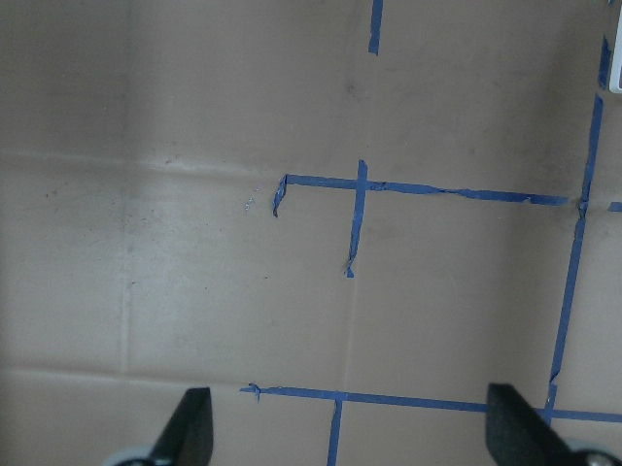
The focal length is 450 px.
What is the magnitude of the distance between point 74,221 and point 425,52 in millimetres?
415

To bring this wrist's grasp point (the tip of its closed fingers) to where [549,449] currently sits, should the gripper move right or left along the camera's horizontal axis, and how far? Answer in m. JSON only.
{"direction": "right", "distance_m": 0.046}

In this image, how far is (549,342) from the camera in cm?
50.6

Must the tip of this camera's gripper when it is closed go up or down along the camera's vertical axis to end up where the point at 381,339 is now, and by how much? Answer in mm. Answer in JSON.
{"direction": "down", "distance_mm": 62}

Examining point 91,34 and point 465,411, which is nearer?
point 91,34

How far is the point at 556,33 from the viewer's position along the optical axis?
460mm

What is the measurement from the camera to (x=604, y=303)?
1.636ft

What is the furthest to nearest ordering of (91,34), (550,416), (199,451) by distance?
(550,416), (91,34), (199,451)

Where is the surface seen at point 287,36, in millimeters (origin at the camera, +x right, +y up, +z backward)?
(-27, 202, -464)

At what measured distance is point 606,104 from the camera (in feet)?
1.538

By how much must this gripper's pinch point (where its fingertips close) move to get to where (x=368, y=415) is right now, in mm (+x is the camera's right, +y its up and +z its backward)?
(52, -152, -361)

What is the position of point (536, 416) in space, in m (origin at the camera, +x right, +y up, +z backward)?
(0.061, -0.050, -0.123)

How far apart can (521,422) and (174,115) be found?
0.445m

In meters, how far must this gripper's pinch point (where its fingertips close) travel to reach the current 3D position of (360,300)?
0.345

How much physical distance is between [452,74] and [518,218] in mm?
169

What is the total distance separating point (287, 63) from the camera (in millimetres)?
468

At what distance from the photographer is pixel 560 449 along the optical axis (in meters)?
0.111

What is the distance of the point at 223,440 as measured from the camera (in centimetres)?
52.8

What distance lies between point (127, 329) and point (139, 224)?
0.398 ft

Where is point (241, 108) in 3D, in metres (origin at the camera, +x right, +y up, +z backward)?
(-0.075, 0.131, -0.475)

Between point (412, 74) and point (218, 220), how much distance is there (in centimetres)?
25.7

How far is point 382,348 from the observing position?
0.509 m

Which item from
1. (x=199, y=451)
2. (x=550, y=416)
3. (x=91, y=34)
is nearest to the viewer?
(x=199, y=451)

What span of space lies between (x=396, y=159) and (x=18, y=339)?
1.542ft

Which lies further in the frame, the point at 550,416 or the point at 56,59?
the point at 550,416

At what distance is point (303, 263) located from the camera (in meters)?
0.497

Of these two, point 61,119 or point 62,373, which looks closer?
point 61,119
